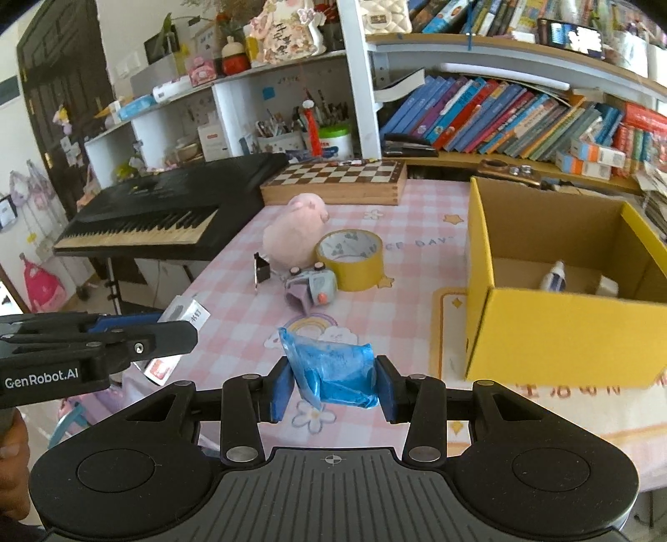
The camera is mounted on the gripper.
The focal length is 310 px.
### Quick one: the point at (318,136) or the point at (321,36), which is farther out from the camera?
The point at (318,136)

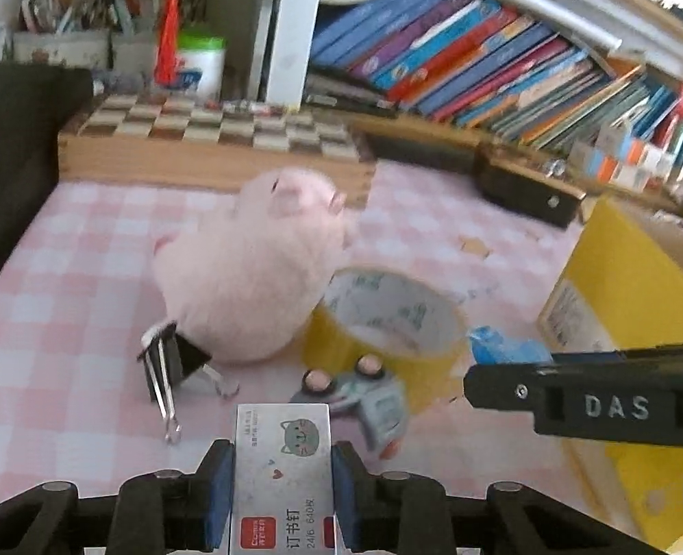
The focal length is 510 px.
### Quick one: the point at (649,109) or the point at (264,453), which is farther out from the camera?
The point at (649,109)

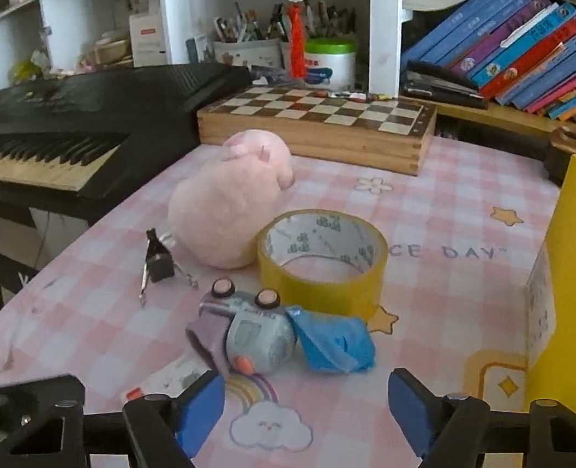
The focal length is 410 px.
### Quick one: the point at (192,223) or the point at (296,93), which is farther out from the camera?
The point at (296,93)

